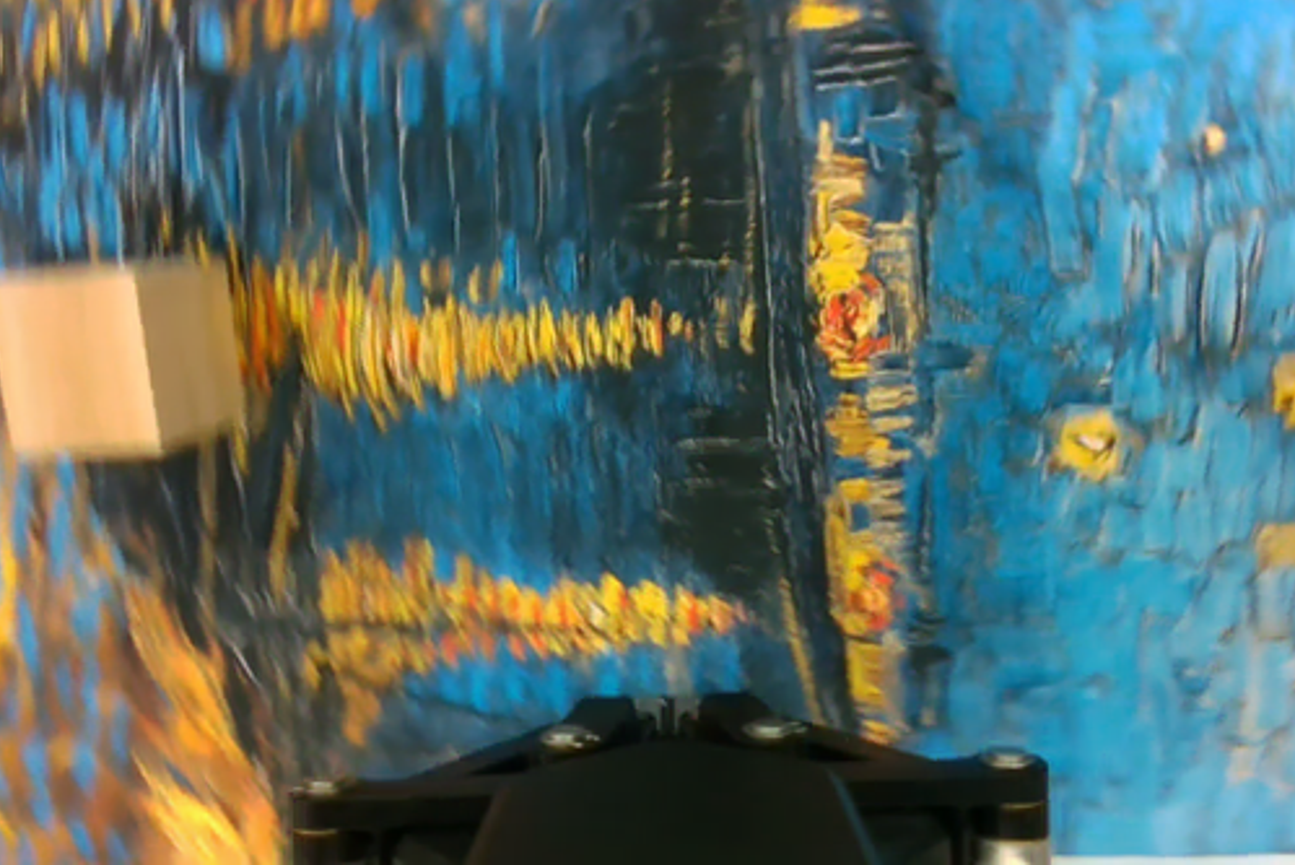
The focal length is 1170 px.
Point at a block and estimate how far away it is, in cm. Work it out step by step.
Position in the image: (115, 354)
Edges: (106, 266), (123, 457)
Apparent size = sqrt((123 - 106)^2 + (457 - 266)^2) = 192 px
Physical size ≈ 6.6 cm
Depth = focal length * physical size / apparent size = 1170 * 6.6 / 192 = 40.2 cm
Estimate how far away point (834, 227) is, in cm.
41.5
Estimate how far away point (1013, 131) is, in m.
0.398
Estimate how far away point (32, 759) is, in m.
0.515
